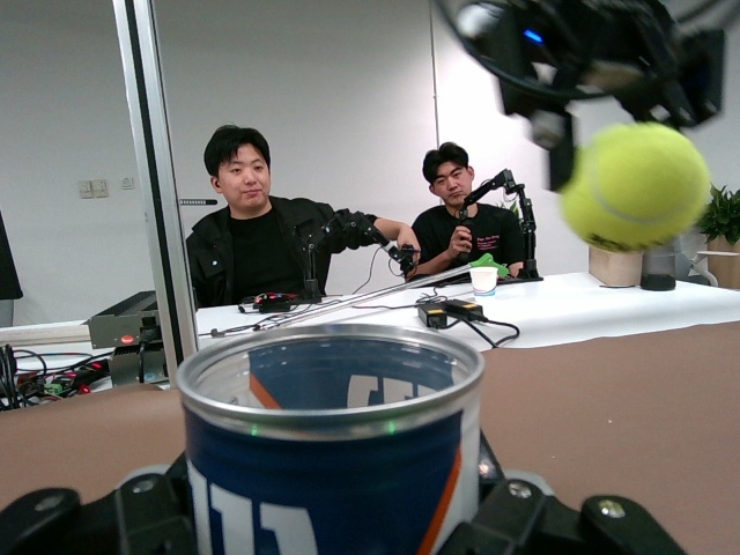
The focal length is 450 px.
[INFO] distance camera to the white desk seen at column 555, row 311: 99cm
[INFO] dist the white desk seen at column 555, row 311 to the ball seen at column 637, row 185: 70cm
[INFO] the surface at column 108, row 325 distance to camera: 71cm
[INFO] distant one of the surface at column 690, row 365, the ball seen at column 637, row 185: The surface at column 690, row 365
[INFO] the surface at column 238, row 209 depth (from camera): 143cm
